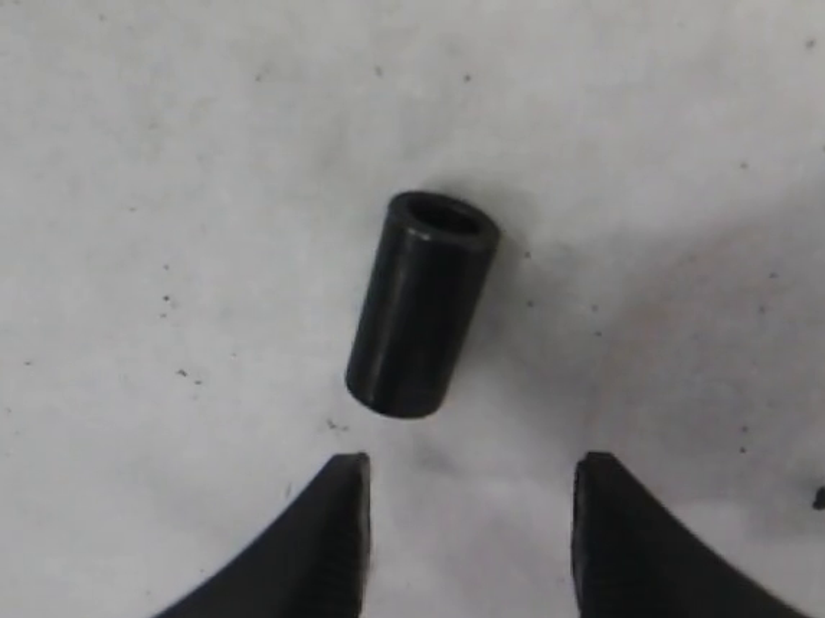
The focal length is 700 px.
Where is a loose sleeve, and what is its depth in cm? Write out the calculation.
Location: (422, 306)
Edge pixels: (391, 417), (451, 197)
Size in the image = √((451 - 391)² + (417 - 197)²) = 228 px
Actual size ≈ 3.9 cm
Depth = focal length · actual size / size in the image = 700 · 3.9 / 228 = 12.0 cm
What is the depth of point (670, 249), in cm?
11.4
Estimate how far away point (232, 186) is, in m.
0.121
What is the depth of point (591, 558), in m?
0.104
